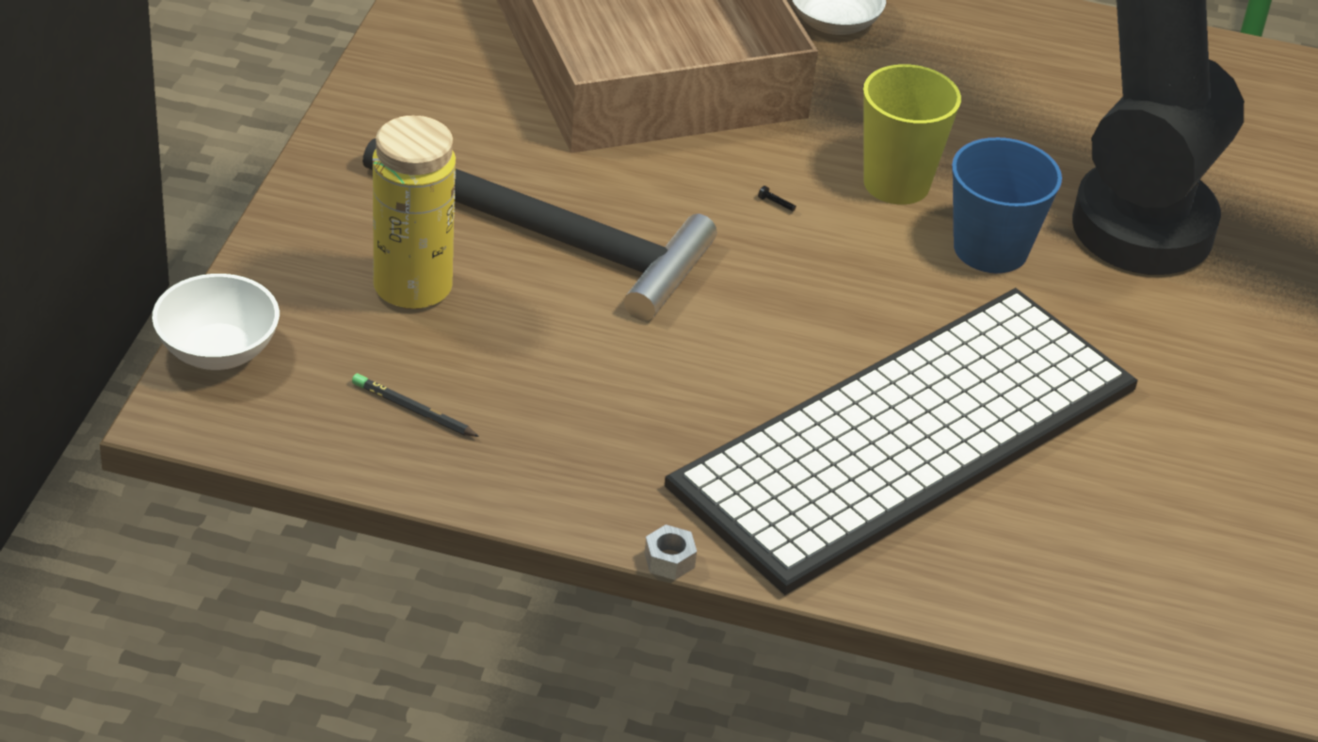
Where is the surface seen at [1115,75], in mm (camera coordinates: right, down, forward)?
(400, -259, 2249)

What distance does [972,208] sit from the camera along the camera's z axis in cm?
199.4

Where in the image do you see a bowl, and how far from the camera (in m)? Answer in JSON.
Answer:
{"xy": [216, 320], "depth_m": 1.923}

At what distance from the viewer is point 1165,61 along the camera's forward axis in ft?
6.395

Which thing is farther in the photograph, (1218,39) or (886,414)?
(1218,39)

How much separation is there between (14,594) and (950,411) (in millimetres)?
1084

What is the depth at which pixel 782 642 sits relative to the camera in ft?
8.405

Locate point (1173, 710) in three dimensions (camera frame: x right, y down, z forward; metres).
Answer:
(0.345, 0.228, 1.724)

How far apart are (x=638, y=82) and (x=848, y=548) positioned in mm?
489

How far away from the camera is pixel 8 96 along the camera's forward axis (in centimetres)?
234.5

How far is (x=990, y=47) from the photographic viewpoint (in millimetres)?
2267

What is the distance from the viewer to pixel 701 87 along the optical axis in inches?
83.07

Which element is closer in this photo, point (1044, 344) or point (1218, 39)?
point (1044, 344)

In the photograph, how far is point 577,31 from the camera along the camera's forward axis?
2234 millimetres

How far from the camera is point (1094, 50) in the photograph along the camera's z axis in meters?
2.276

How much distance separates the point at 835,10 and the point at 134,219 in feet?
2.819

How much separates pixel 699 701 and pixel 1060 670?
31.80 inches

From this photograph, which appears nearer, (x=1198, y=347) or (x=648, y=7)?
(x=1198, y=347)
